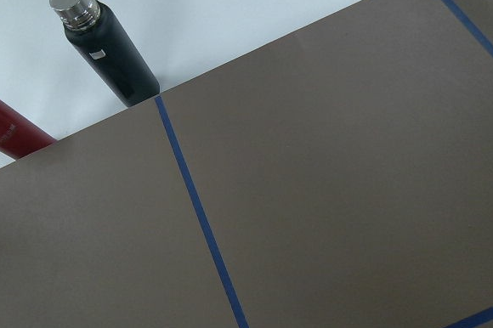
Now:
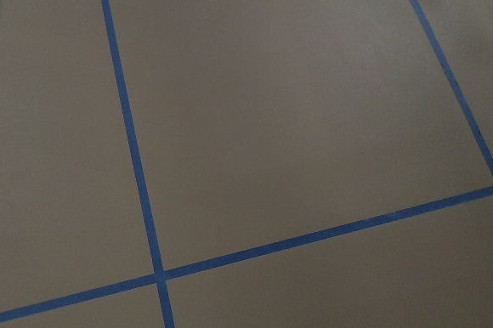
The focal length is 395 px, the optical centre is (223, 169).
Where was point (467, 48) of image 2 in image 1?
out of view
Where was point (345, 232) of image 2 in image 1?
[474, 325]
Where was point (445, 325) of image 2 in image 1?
out of view
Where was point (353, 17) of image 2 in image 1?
[421, 74]
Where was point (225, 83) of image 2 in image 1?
[299, 175]
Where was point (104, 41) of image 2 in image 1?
[171, 155]
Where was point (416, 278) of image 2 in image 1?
out of view
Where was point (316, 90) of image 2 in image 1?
[400, 163]
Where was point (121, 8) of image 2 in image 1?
[181, 119]
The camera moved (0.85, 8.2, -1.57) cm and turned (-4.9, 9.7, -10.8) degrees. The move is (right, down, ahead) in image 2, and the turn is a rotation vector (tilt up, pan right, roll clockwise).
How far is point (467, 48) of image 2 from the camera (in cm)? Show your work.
Match in image 1: out of view, so can't triangulate
Depth ~ 50.8 cm
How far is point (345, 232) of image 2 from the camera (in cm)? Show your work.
Match in image 1: (474, 325)
Lens distortion: small
With the camera's turn undone = (474, 325) rotated by (4.9, -9.7, 10.8) degrees = (357, 310)
Shift in y = 310 - 232 = 78 px
Pixels from centre = 310 - 169 = 141 px
Depth = (focal length * move down - pixels from centre * move ahead) / shift = (395 * 8.2 - 141 * (-1.57)) / 78 = (3239 - (-221.37)) / 78 = 3460.37 / 78 = 44.4 cm
